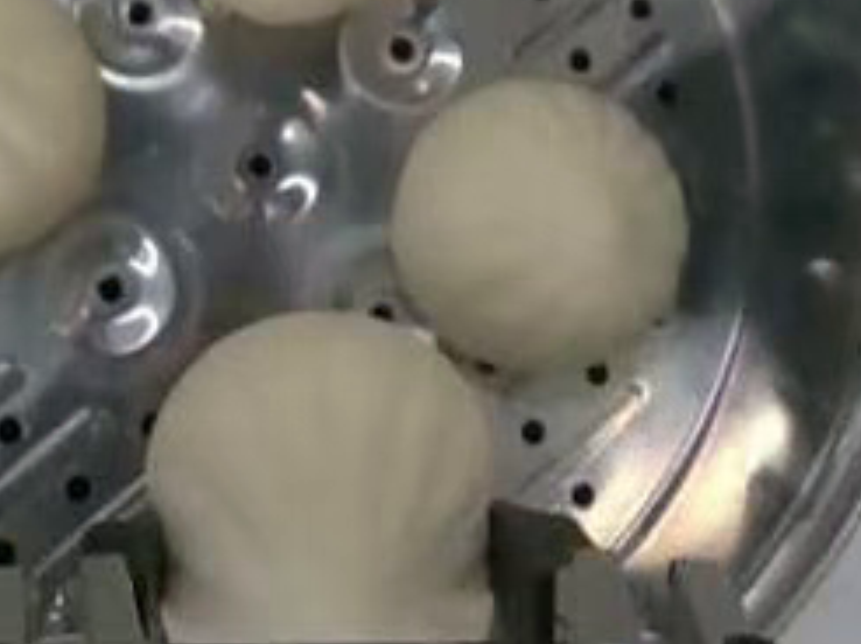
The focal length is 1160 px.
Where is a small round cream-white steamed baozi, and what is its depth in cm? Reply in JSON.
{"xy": [320, 484], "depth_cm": 22.9}
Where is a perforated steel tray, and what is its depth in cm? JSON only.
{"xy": [26, 327], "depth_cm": 29.8}
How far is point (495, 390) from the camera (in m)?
0.311
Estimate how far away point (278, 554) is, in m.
0.226
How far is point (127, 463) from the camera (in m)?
0.298
